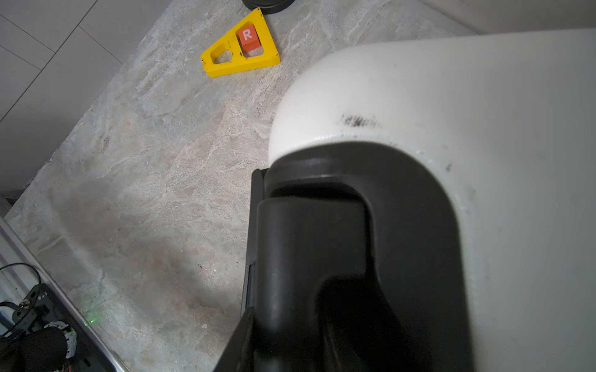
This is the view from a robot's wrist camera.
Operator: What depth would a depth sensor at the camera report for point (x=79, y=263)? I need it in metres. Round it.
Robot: 0.37 m.
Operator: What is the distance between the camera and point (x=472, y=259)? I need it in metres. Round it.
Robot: 0.06 m.
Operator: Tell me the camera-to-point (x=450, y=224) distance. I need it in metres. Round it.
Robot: 0.06 m.
